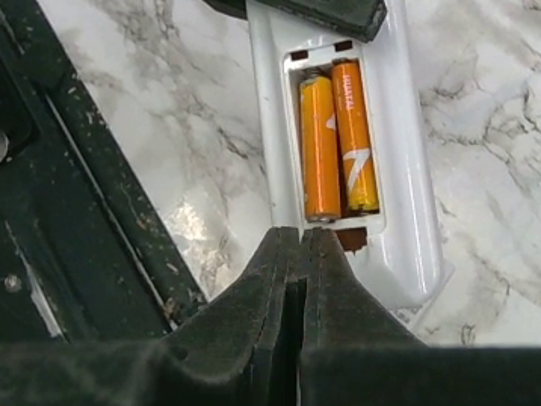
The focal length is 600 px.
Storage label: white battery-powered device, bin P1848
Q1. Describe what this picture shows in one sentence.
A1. A black gripper points at a white device with an open compartment holding two orange batteries, with a marble-patterned surface around it and a dark object at the left.

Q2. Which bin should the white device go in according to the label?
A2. The white device should go in bin P1848.

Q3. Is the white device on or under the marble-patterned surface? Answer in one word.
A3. On

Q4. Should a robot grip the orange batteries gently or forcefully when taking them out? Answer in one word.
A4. Gently

Q5. Which object, the surface at (210, 23) or the white remote control @ (398, 101), has more distance to the camera?
A5. the surface at (210, 23)

